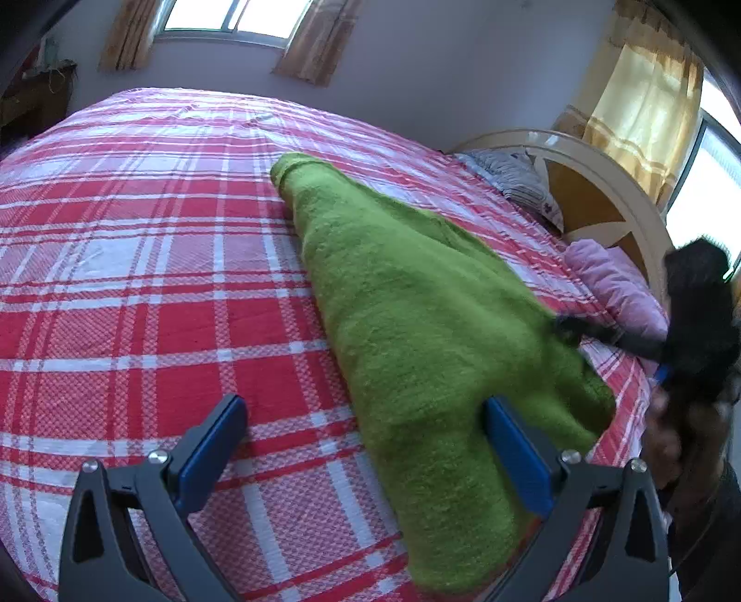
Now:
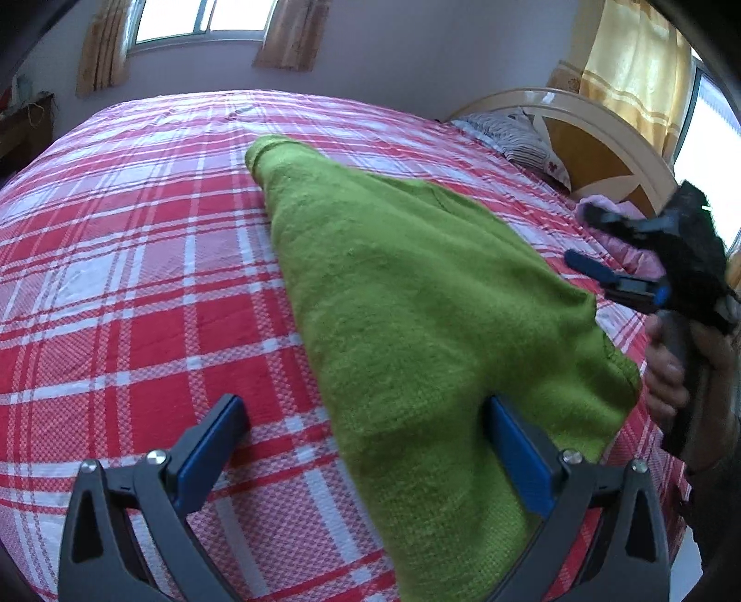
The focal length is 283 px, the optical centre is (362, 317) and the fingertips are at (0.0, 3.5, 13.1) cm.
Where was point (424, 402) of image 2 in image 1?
[441, 396]
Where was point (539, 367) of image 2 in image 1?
[527, 382]
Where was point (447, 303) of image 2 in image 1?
[459, 318]
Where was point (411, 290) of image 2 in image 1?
[431, 306]
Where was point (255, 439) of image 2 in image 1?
[282, 431]
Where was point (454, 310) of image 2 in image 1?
[465, 325]
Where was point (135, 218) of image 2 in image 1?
[161, 207]
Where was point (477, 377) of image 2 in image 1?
[485, 379]
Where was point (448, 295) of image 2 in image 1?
[459, 312]
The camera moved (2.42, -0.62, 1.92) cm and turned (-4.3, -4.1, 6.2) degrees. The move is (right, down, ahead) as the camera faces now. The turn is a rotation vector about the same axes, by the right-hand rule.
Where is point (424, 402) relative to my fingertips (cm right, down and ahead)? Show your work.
Same point in image 1: (441, 396)
Lens distortion: too large to triangulate
Estimated depth ≈ 9.5 cm
Right of the camera ≈ 2.2 cm
Down from the camera ≈ 3.0 cm
Offset = (right, down, depth) - fingertips = (2.2, 3.0, 9.5) - (0.0, 3.5, 13.1) = (2.2, -0.5, -3.6) cm
Between the fingers? maybe
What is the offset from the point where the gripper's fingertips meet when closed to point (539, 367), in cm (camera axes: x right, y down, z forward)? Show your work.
Same point in image 1: (527, 382)
Lens distortion: too large to triangulate
Estimated depth ≈ 13.1 cm
Right of the camera ≈ 9.6 cm
Down from the camera ≈ 2.7 cm
Offset = (right, down, depth) - fingertips = (9.6, 2.7, 13.1) - (0.0, 3.5, 13.1) = (9.6, -0.8, 0.0) cm
Between the fingers? no
